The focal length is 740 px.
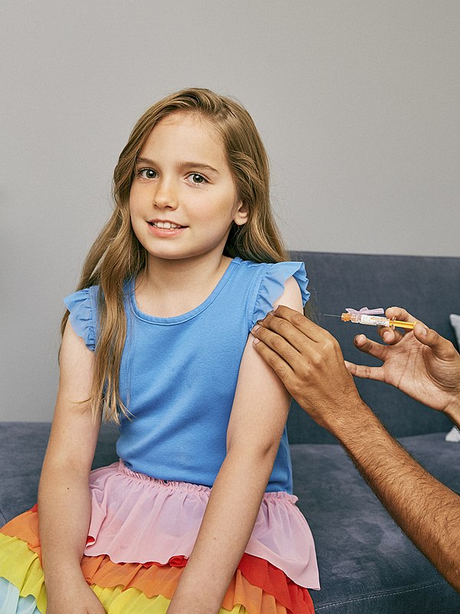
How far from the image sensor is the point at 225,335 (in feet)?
4.40

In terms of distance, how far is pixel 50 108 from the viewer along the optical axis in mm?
2492

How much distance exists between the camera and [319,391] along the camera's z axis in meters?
1.20

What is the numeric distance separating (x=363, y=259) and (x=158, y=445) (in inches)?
44.9

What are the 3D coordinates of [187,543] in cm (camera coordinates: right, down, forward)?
(-7, 38, 122)

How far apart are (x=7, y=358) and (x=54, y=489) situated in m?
1.42

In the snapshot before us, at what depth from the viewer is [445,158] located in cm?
312

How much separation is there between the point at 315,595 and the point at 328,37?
2.19 meters

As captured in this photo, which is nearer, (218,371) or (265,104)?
(218,371)

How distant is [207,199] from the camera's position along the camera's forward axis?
130cm

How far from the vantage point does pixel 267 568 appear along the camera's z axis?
1.18m

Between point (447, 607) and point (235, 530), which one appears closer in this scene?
point (235, 530)

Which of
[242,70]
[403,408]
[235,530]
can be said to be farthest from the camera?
[242,70]

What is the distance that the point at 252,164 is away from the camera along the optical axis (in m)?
1.37

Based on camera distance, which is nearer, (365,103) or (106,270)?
(106,270)

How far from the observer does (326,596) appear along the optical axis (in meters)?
1.29

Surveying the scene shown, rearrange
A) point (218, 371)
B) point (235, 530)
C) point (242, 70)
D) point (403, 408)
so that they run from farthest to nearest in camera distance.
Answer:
point (242, 70) → point (403, 408) → point (218, 371) → point (235, 530)

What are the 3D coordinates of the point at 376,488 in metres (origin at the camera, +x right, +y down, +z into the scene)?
(0.23, 0.28, 1.15)

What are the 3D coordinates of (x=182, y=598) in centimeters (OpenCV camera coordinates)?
(-7, 41, 105)

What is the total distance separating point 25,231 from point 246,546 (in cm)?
165

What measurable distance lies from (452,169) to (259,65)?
974 millimetres

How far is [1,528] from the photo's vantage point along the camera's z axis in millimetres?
1372

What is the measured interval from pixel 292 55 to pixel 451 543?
215cm
